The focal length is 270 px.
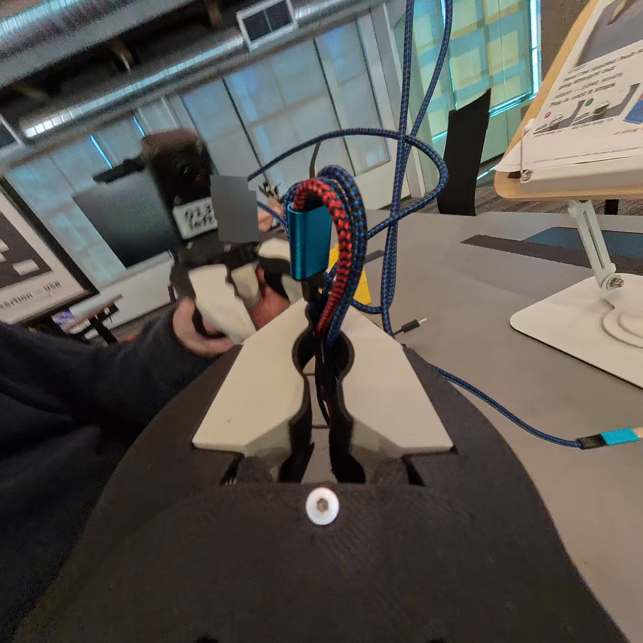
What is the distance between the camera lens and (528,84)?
468.4 centimetres

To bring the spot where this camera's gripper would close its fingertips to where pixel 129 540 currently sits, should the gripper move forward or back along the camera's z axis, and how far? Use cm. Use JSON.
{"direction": "back", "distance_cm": 10.7}

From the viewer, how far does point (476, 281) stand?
49.1cm

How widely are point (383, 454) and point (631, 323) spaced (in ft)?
1.23

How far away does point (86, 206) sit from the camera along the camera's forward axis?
3185 mm

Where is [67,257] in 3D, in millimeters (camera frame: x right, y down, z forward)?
(-648, -163, 688)

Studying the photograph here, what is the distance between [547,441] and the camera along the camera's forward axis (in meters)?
0.23

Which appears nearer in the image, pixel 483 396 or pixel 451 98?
pixel 483 396

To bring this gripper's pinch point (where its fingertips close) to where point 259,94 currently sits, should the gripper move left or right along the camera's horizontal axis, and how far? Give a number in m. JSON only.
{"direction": "left", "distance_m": 0.980}

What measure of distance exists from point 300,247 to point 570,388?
0.31m

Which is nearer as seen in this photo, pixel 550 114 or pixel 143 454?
pixel 143 454

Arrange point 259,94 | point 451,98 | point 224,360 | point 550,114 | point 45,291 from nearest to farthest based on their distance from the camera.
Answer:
point 224,360, point 550,114, point 45,291, point 259,94, point 451,98

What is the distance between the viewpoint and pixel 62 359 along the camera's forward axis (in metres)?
0.33

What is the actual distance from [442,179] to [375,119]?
569.7cm

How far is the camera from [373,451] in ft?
0.22

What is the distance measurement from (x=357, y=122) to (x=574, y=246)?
210.30 inches

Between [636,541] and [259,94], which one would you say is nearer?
[636,541]

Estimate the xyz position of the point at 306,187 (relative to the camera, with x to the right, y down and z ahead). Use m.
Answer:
(-0.004, -0.037, 0.075)

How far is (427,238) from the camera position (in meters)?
0.79

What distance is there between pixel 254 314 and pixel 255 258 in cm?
5.1

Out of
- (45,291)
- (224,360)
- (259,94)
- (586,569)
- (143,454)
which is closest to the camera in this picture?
(143,454)

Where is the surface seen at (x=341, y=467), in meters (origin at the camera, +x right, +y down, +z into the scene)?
(0.019, 0.145, 0.268)

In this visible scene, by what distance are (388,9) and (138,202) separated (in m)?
4.39

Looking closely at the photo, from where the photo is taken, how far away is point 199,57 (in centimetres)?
341.8

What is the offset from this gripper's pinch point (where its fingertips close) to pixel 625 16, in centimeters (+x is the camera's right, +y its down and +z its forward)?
(27.7, -26.3, 9.4)

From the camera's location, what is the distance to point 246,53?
3.55 metres

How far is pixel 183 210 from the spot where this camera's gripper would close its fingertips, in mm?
155
